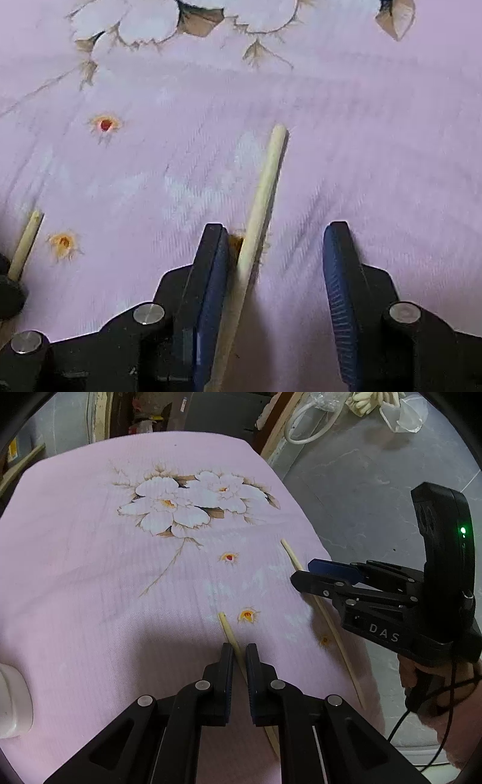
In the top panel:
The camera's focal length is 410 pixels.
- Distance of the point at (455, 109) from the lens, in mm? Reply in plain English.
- Looking through the camera, the point at (455, 109) is about 135 mm away.
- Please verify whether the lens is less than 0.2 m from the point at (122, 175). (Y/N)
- Y
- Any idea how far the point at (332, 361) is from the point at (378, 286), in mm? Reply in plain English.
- The point at (332, 361) and the point at (378, 286) are 34 mm apart.
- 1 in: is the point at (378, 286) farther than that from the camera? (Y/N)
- Y
